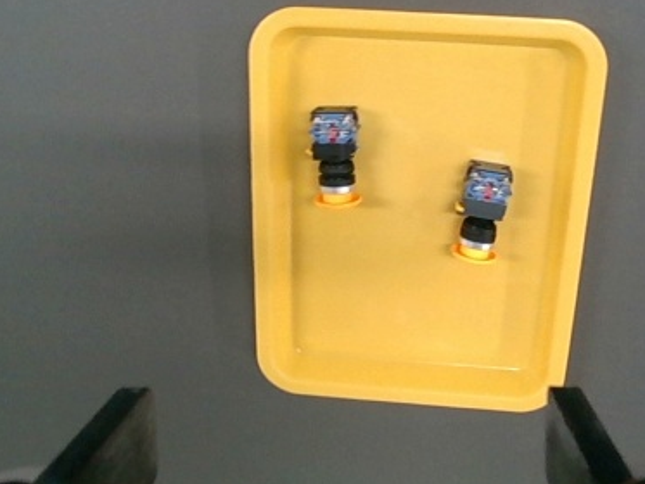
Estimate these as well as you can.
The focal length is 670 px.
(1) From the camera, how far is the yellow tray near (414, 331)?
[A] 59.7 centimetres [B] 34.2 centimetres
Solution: A
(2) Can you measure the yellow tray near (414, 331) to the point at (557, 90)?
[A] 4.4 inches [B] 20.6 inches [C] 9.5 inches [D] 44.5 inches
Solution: C
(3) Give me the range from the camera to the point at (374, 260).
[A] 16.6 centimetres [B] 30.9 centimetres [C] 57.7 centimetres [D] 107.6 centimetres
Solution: C
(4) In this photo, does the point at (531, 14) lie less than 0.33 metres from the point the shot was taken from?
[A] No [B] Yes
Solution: A
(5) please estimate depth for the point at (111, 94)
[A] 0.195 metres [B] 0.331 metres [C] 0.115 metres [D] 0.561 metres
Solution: D
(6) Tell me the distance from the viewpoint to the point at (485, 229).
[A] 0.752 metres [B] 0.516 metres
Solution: B
